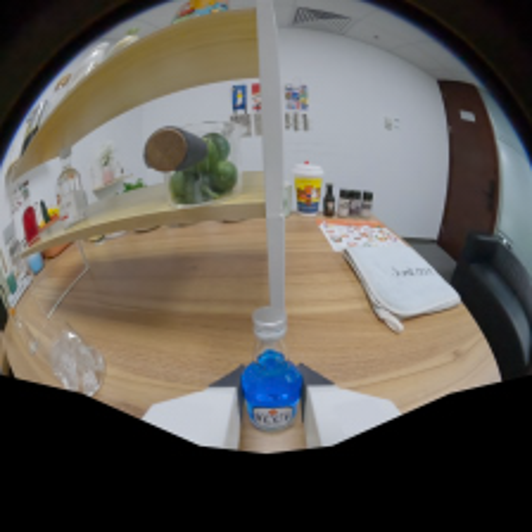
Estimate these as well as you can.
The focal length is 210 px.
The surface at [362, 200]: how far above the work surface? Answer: 2.2 inches
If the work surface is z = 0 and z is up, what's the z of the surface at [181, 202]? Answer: 6.4 inches
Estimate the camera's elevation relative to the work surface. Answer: 7.6 inches
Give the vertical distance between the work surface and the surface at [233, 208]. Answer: 6.1 inches
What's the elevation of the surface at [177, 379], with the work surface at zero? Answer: 0.0 inches
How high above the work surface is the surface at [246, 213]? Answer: 6.0 inches
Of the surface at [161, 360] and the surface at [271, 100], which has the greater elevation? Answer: the surface at [271, 100]
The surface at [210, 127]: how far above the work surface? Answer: 8.3 inches
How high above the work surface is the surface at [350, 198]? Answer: 2.3 inches
